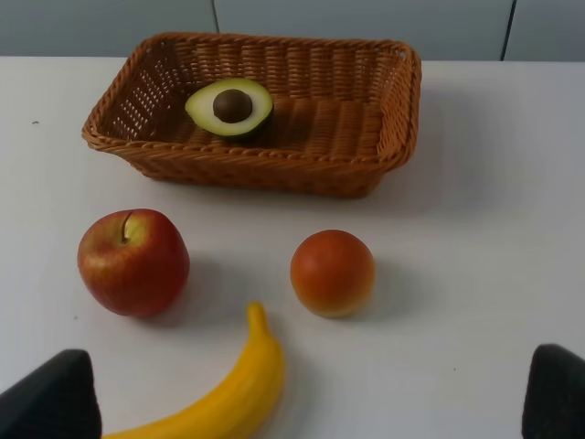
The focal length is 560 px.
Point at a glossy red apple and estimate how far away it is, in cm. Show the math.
Position in the image: (134, 262)
Edge pixels: (109, 214), (159, 313)
Size in pixels = √((159 − 109)² + (313 − 214)²) = 111 px
Physical size ≈ 8.4 cm
Distance = focal length × physical size ÷ size in pixels = 560 × 8.4 ÷ 111 = 42.4 cm
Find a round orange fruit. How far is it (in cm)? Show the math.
Position in the image: (334, 272)
Edge pixels: (332, 230), (332, 316)
Size in pixels = 316 − 230 = 86 px
Physical size ≈ 6.5 cm
Distance = focal length × physical size ÷ size in pixels = 560 × 6.5 ÷ 86 = 42.3 cm
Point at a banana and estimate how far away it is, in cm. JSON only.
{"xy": [224, 392], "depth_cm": 35.9}
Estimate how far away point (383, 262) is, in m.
0.47
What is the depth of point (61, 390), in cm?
11.0
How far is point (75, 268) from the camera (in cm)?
48.2
